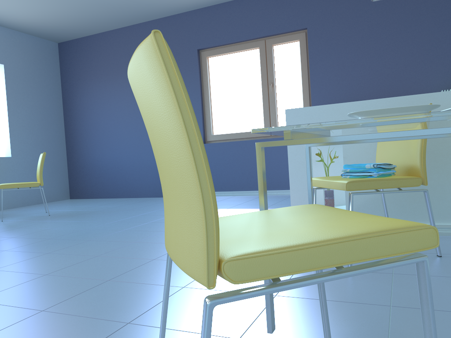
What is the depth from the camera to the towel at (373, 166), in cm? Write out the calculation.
Edges: (343, 165), (396, 165)
Physical span across the view ≈ 25.4 cm
Span in pixels = 396 - 343 = 53 px
Focal length ≈ 390 px
Depth = focal length · physical span / span in pixels = 390 · 25.4 / 53 = 186.9 cm
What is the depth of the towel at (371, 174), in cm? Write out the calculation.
Edges: (341, 175), (394, 173)
Physical span across the view ≈ 26.0 cm
Span in pixels = √((394 - 341)² + (175 - 173)²) = 53 px
Depth = focal length · physical span / span in pixels = 390 · 26.0 / 53 = 191.3 cm
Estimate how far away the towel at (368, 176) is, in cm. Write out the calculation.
Edges: (342, 175), (394, 175)
Physical span across the view ≈ 25.3 cm
Span in pixels = 394 - 342 = 52 px
Depth = focal length · physical span / span in pixels = 390 · 25.3 / 52 = 189.8 cm
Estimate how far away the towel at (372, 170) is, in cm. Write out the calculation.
Edges: (342, 171), (394, 170)
Physical span across the view ≈ 25.1 cm
Span in pixels = √((394 - 342)² + (171 - 170)²) = 52 px
Depth = focal length · physical span / span in pixels = 390 · 25.1 / 52 = 188.2 cm
